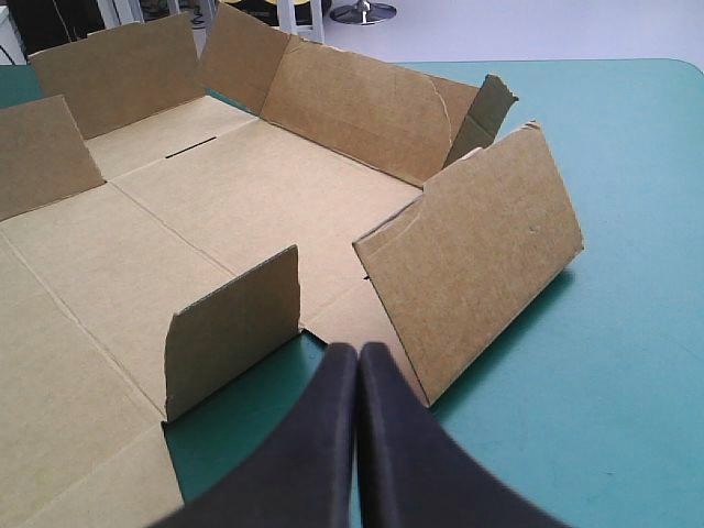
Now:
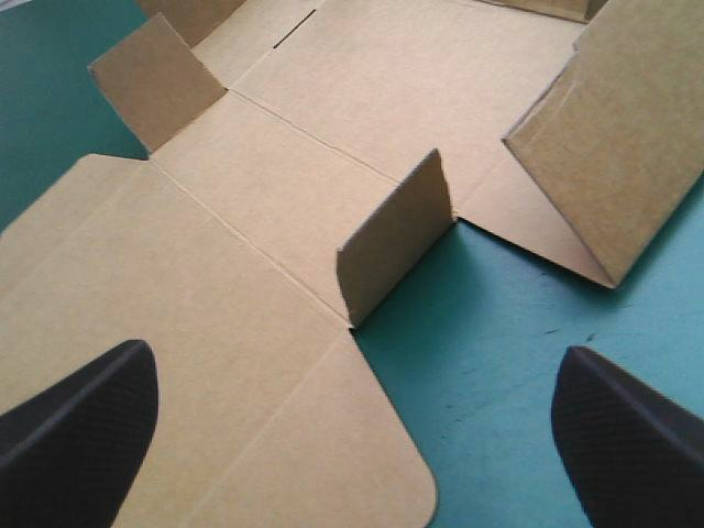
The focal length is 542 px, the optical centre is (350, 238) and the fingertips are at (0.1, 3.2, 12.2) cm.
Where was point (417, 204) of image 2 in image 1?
[267, 295]
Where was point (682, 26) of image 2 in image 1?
[507, 199]
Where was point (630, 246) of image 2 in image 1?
[447, 370]
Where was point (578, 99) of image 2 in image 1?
[419, 229]
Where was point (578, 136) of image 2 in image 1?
[415, 260]
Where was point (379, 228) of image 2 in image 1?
[223, 305]
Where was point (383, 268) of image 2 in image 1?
[217, 356]
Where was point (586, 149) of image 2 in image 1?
[421, 272]
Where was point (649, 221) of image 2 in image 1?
[465, 351]
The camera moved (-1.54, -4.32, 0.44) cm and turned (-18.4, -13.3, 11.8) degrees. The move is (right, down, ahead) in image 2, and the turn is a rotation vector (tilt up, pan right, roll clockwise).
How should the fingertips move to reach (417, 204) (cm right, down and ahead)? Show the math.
Same point in image 1: (267, 295)
Lens distortion: small
Without the rotation = (267, 295) rotated by (18.4, 13.3, -11.8) degrees = (389, 122)
Parallax in y = 122 − 204 = -82 px
Pixels from centre = 122 − 238 = -116 px
Depth = (focal length × move down − pixels from centre × move ahead) / parallax = (542 × (-4.32) − (-116) × 0.44) / (-82) = (-2341.44 − (-51.04)) / (-82) = -2290.4 / (-82) = 27.9 cm
Right of the camera = (x − centre x) × depth / focal length = (417 − 350) × 27.9 / 542 = 3.4 cm
Down from the camera = (y − centre y) × depth / focal length = (204 − 238) × 27.9 / 542 = -1.8 cm
From the fingertips = (right, down, depth) − fingertips = (3.4, -1.8, 27.9) − (0.1, 3.2, 12.2) = (3.3, -5.0, 15.7) cm
Between the fingers? no
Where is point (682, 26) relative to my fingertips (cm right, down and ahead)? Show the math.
Same point in image 1: (507, 199)
Lens distortion: small
Without the rotation = (507, 199) rotated by (18.4, 13.3, -11.8) degrees = (645, -55)
Parallax in y = -55 − 26 = -81 px
Pixels from centre = -55 − 238 = -293 px
Depth = (focal length × move down − pixels from centre × move ahead) / parallax = (542 × (-4.32) − (-293) × 0.44) / (-81) = (-2341.44 − (-128.92)) / (-81) = -2212.52 / (-81) = 27.3 cm
Right of the camera ≈ 16.5 cm
Down from the camera ≈ -10.6 cm
From the fingertips = (right, down, depth) − fingertips = (16.5, -10.6, 27.3) − (0.1, 3.2, 12.2) = (16.4, -13.8, 15.1) cm
Between the fingers? no
